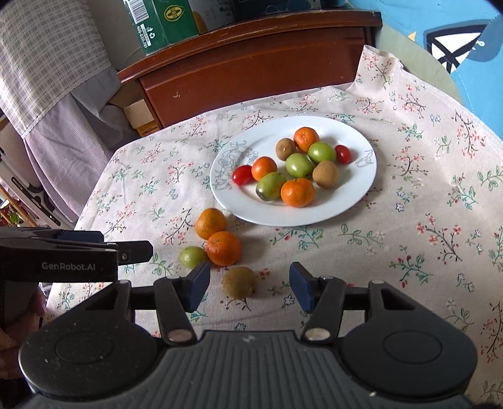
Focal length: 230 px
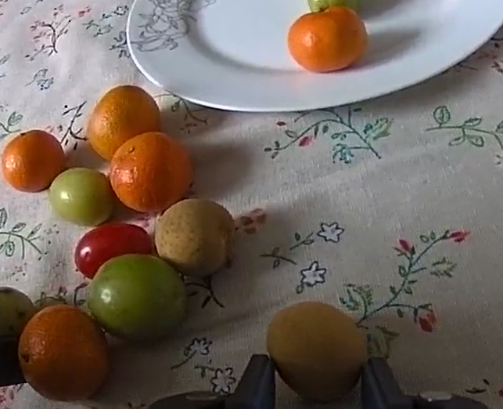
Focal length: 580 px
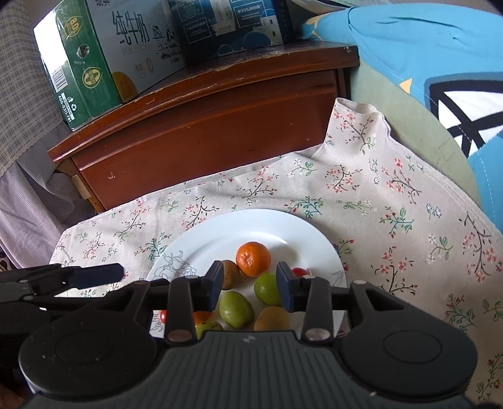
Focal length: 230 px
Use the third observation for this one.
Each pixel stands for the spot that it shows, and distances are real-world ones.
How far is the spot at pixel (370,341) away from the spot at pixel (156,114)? 32.5 cm.
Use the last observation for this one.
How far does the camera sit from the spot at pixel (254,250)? 21.4 cm.
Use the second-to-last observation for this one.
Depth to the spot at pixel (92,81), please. 30.5 cm.
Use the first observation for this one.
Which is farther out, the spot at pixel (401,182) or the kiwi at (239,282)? The spot at pixel (401,182).
